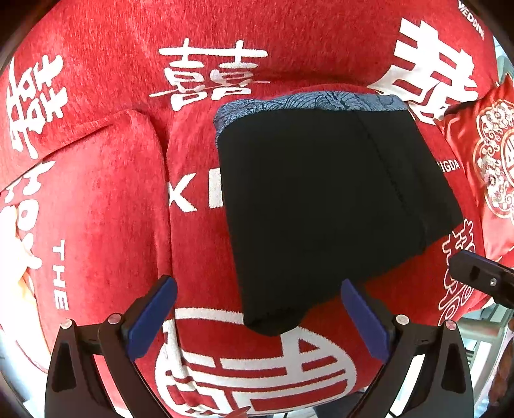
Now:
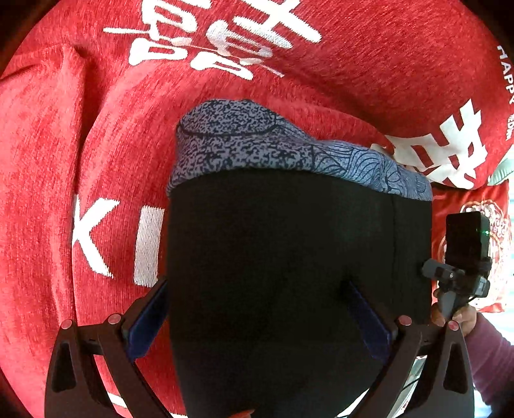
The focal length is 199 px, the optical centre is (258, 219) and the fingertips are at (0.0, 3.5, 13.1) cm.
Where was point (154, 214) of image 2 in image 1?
[216, 171]
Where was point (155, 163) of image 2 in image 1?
[211, 150]
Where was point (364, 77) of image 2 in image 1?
[308, 57]
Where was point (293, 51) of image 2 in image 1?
[260, 66]
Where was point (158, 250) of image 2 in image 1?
[220, 186]
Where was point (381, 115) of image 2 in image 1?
[347, 73]
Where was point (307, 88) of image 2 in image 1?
[288, 82]
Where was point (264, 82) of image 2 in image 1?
[259, 90]
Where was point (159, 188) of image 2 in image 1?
[216, 159]
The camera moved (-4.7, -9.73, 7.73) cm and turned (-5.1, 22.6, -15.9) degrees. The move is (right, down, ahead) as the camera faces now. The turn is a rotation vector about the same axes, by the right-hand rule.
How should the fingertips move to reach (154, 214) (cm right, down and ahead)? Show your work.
In image 1: (216, 171)
Lens distortion: significant, but it mostly cancels in the depth
With the camera's turn undone = (216, 171) rotated by (5.1, -22.6, 15.9) degrees = (142, 118)
Shift in y = 118 - 214 = -96 px
Pixels from centre = 118 - 219 = -101 px
Depth = (focal length · move down - pixels from centre · move ahead) / shift = (199 · (-9.73) - (-101) · 7.73) / (-96) = (-1936.27 - (-780.73)) / (-96) = -1155.54 / (-96) = 12.0 cm
Right of the camera ≈ -6.9 cm
Down from the camera ≈ -0.3 cm
Offset = (right, down, depth) - fingertips = (-6.9, -0.3, 12.0) - (0.0, 3.5, 13.1) = (-6.9, -3.8, -1.1) cm
Would closing now pinch that exact spot? no
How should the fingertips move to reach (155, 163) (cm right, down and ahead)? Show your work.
In image 1: (211, 150)
Lens distortion: too large to triangulate
Estimated depth ≈ 11.8 cm
Right of the camera ≈ -7.0 cm
Down from the camera ≈ -3.8 cm
Offset = (right, down, depth) - fingertips = (-7.0, -3.8, 11.8) - (0.0, 3.5, 13.1) = (-7.0, -7.3, -1.3) cm
Would closing now pinch that exact spot? no
